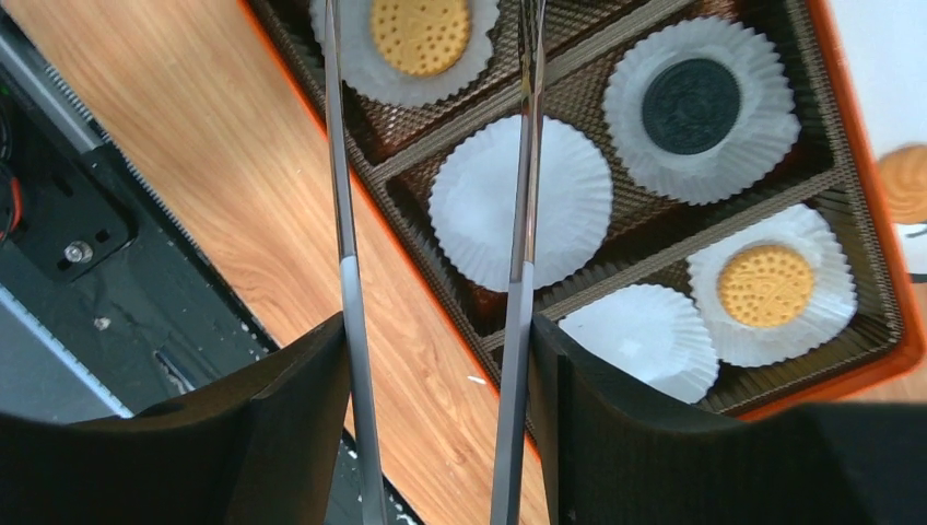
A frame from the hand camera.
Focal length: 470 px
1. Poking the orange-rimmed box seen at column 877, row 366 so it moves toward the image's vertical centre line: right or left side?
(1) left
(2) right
2
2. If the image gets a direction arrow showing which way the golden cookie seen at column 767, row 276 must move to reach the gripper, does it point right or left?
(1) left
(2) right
1
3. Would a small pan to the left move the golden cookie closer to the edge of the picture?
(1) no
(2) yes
2
